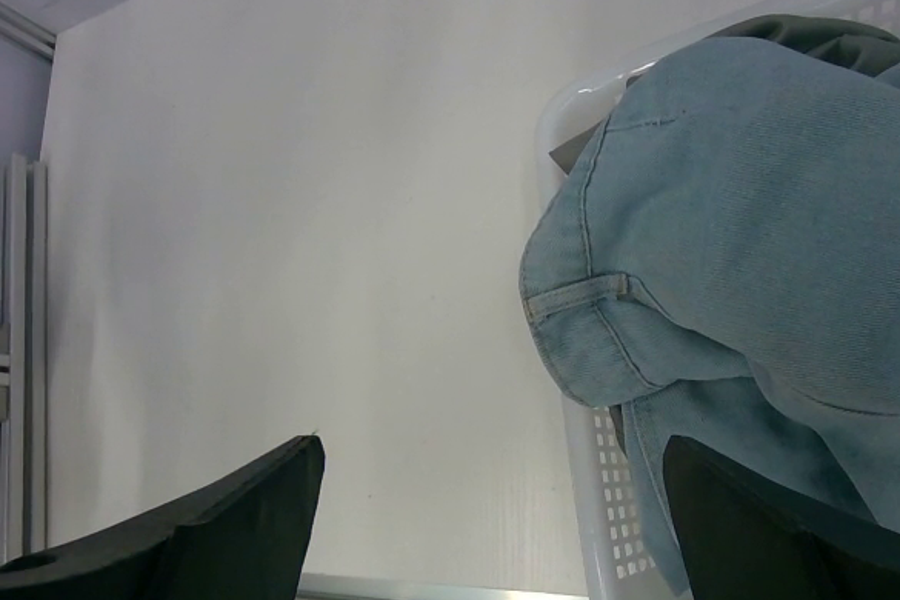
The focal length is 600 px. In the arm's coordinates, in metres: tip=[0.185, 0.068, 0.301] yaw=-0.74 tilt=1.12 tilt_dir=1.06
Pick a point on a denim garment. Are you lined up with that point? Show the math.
Denim garment: at (754, 268)
Where the gripper would land if lowered vertically: (650, 467)
Offset right in the picture ~ 0.062 m
Offset up in the picture ~ 0.077 m
Picture right, in the arm's axes = (cos(yaw), sin(yaw)) = (cos(-0.74), sin(-0.74)) = (0.738, -0.674)
Picture up, in the arm's axes = (-sin(yaw), cos(yaw)) = (0.674, 0.738)
Move = offset right * picture right + offset up * picture up = 0.062 * (0.738, -0.674) + 0.077 * (0.674, 0.738) = (0.098, 0.015) m
New position = tip + move = (0.185, 0.068) + (0.098, 0.015) = (0.283, 0.083) m
Distance to move = sqrt(0.098**2 + 0.015**2) = 0.099 m
Lined up (within 0.02 m)? 0.099 >= 0.02, so no
